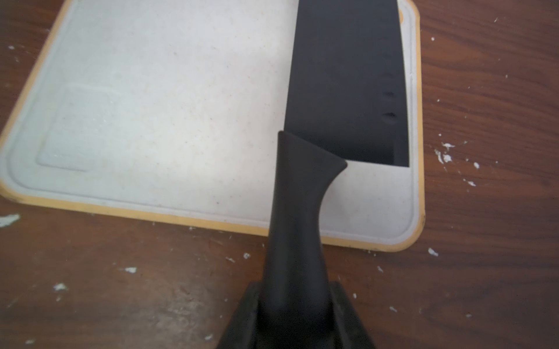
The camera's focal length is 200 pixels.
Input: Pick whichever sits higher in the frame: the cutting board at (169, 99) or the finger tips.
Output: The cutting board at (169, 99) is higher in the frame.
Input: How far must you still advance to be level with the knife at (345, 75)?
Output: 0.10 metres more.
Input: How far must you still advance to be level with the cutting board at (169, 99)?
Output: 0.08 metres more.
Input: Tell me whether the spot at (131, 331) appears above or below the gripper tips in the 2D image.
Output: The spot at (131, 331) appears below the gripper tips in the 2D image.
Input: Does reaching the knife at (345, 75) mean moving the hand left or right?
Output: The answer is right.
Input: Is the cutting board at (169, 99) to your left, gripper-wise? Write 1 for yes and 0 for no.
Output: 1
